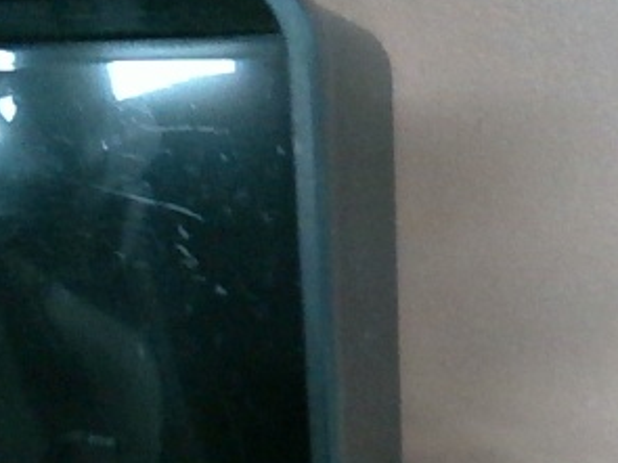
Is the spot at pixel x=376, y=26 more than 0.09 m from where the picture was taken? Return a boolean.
true
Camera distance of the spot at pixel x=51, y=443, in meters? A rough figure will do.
Around 0.24 m.
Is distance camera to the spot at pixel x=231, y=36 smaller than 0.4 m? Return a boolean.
true
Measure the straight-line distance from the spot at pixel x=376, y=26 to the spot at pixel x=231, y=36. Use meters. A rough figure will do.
Approximately 0.03 m.
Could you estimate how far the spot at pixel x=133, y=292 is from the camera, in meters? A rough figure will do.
The depth is 0.22 m.
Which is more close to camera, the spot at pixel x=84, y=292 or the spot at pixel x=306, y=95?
I'd say the spot at pixel x=306, y=95.
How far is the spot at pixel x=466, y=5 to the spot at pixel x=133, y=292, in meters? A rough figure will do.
~0.11 m
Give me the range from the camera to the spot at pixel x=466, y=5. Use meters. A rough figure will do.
0.20 m, roughly.
